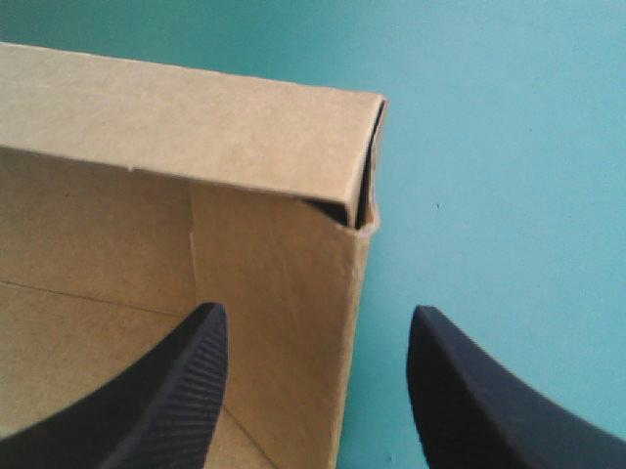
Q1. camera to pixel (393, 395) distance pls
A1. 12.4 in

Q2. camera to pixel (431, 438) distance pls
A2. 4.0 in

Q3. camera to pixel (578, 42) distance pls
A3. 14.2 in

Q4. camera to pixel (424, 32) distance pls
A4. 14.8 in

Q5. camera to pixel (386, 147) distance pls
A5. 14.0 in

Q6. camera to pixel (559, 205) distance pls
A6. 13.1 in

